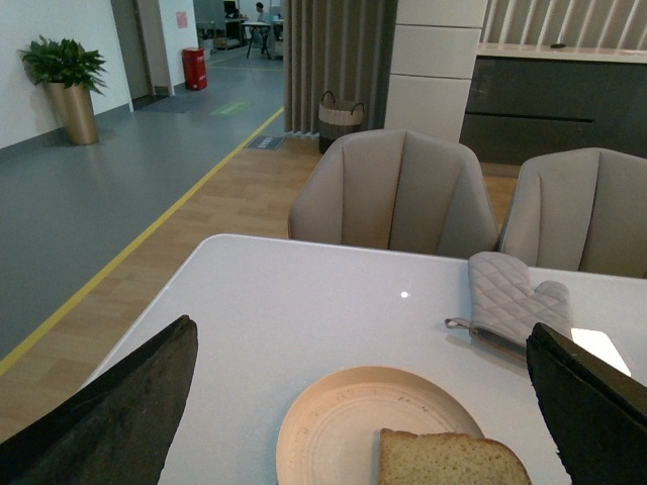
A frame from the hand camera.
The distance separating the plate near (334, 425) from the fingertips is 40.7 centimetres.
